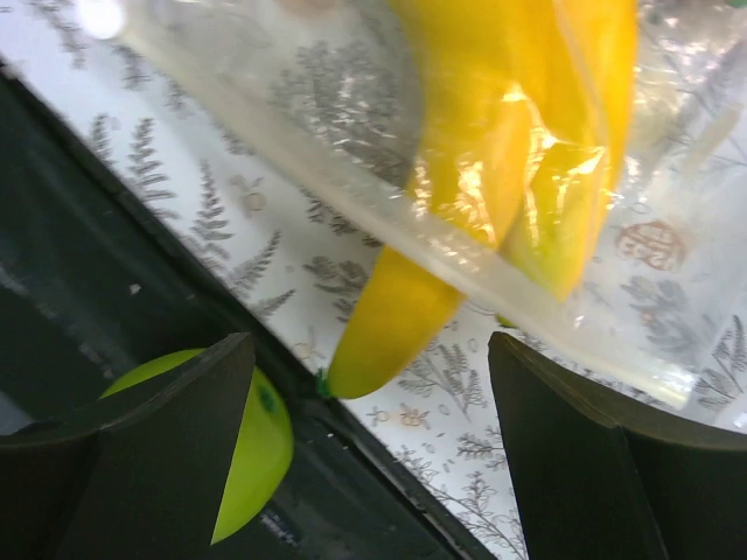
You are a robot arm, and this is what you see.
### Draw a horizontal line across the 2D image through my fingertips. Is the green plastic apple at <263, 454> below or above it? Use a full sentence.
In the 2D image, the green plastic apple at <263, 454> is below the fingertips.

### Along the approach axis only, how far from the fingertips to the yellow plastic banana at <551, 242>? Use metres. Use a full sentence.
Along the tool axis, the yellow plastic banana at <551, 242> sits beyond the tool tip by 0.017 metres.

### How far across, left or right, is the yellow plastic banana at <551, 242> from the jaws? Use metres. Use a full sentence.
For the fingers to line up with the yellow plastic banana at <551, 242>, the hand should shift 0.054 metres right.

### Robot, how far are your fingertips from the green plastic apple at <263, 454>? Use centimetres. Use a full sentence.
Right now, the green plastic apple at <263, 454> is 7.1 centimetres from the gripper tips.

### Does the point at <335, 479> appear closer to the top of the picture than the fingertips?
No.

